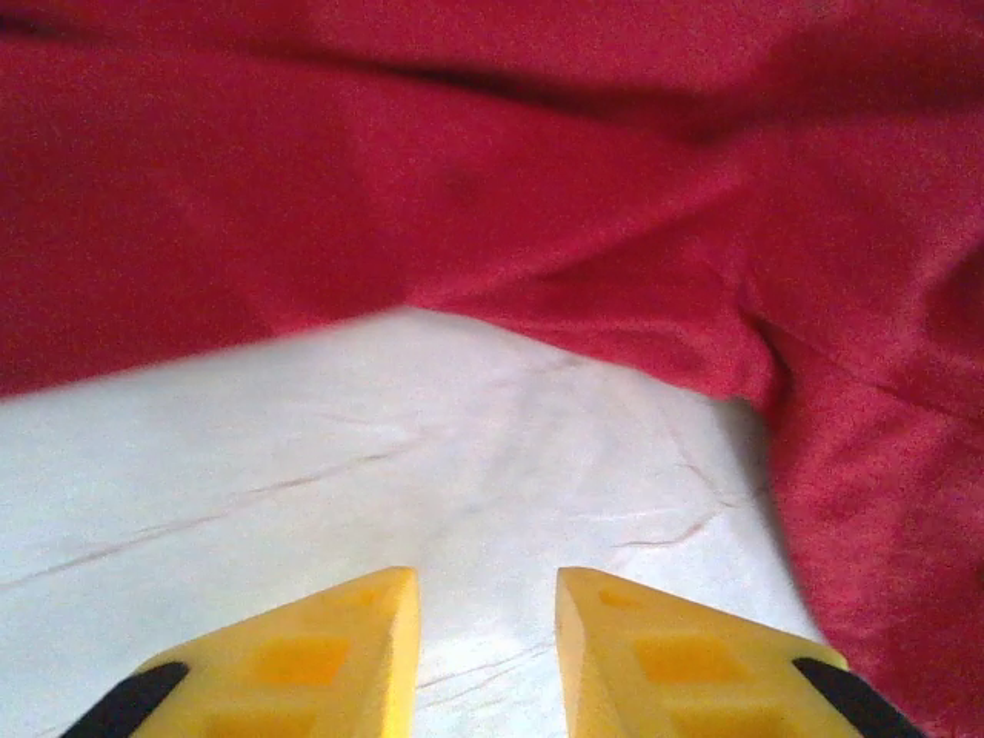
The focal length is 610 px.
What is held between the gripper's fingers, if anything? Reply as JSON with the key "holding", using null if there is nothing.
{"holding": null}
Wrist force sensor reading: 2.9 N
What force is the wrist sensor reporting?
The wrist sensor is reporting a force of 2.9 N.
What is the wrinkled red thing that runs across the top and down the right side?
A piece of red fabric
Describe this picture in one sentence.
Two yellow gripper fingers with dark parts at their outer sides are open over a creased white surface, with wrinkled red fabric lying across the top and right.
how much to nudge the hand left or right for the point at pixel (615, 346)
right 2.9 cm
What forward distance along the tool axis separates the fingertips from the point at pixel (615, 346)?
~5.4 cm
